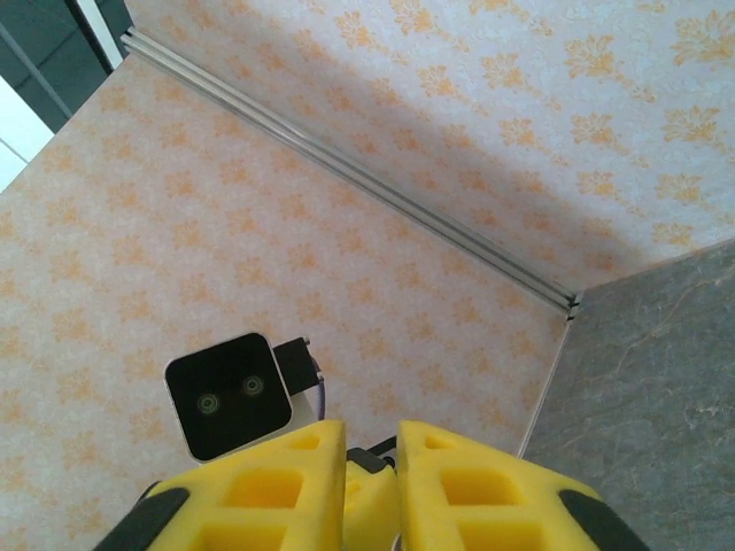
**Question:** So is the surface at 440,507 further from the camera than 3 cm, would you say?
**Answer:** Yes.

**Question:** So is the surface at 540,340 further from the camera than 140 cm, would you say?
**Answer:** No.

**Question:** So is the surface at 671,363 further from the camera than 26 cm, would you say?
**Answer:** Yes.

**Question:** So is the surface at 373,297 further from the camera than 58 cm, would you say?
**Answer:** Yes.

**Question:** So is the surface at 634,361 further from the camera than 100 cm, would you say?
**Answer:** No.

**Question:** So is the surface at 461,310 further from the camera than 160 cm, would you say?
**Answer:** No.

